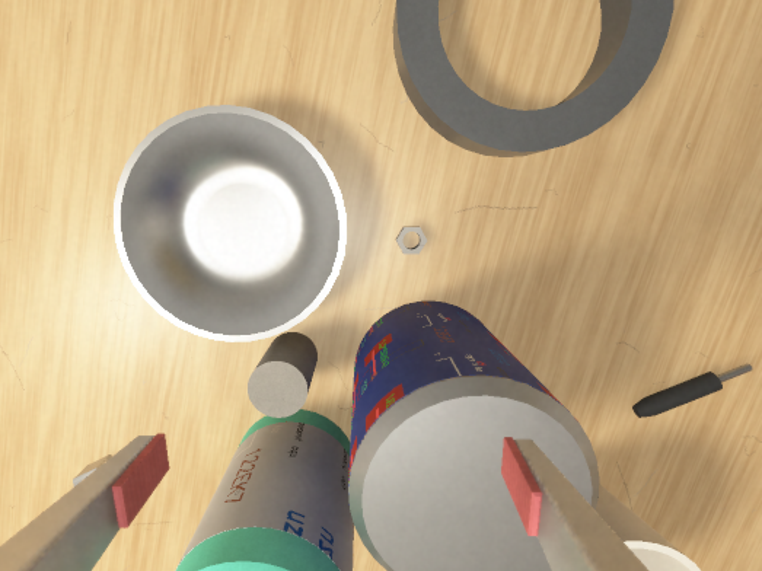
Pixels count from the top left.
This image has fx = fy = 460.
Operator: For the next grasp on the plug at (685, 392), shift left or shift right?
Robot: I'm going with right.
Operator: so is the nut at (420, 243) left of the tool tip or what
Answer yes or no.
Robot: no
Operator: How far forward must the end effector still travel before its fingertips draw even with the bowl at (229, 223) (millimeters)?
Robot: The bowl at (229, 223): 126 mm.
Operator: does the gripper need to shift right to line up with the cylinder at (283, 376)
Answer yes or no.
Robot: no
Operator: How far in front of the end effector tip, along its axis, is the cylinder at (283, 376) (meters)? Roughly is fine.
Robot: 0.08 m in the pointing direction.
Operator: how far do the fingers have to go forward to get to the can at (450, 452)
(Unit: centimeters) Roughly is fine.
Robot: The can at (450, 452) is 2 cm ahead.
